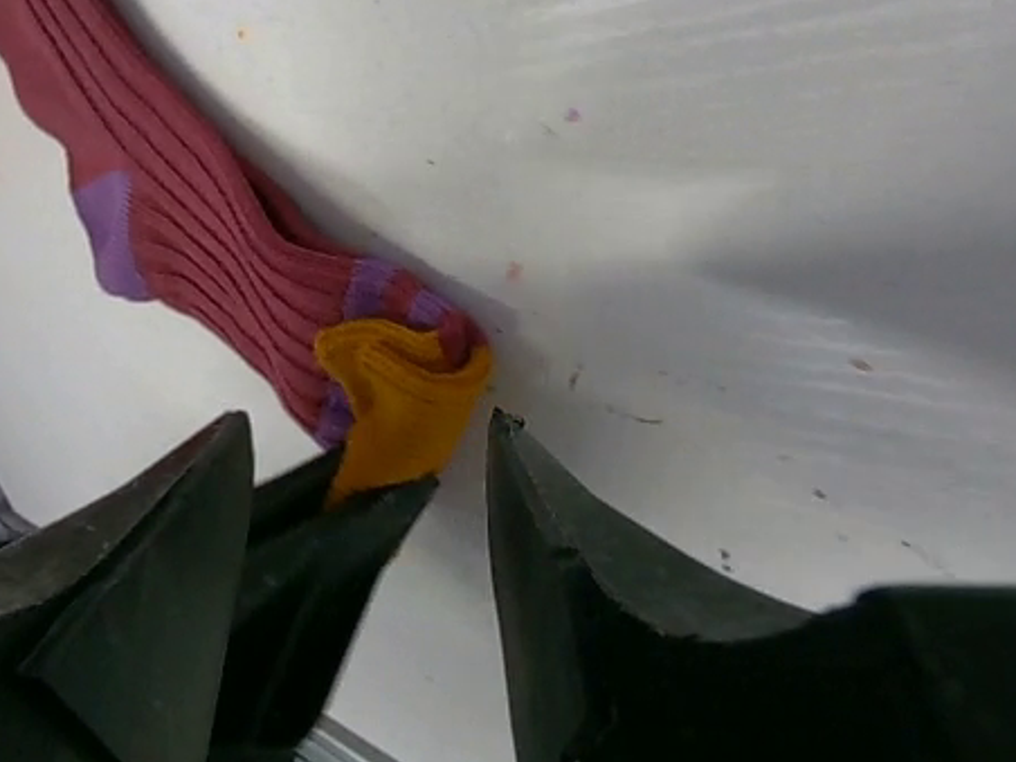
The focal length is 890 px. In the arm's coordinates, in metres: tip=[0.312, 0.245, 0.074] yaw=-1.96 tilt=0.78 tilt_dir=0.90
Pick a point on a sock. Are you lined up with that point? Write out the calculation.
Sock: pixel (192, 230)
Going straight down, the gripper lands at: (580, 280)
Offset right in the image ≈ -0.122 m
Offset up in the image ≈ -0.034 m (measured parallel to the ground, though from here the point appears above the landing spot)
Image right, in the arm's axes = (cos(yaw), sin(yaw)) = (cos(-1.96), sin(-1.96)) = (-0.379, -0.925)
Image up, in the arm's axes = (-sin(yaw), cos(yaw)) = (0.925, -0.379)
Move = offset right × image right + offset up × image up = -0.122 × (-0.379, -0.925) + (-0.034) × (0.925, -0.379) = (0.015, 0.126) m
Target = tip + move = (0.312, 0.245) + (0.015, 0.126) = (0.327, 0.371) m
Distance to move = √(0.015² + 0.126²) = 0.127 m
Lined up (within 0.02 m)? 0.127 ≥ 0.02, so no
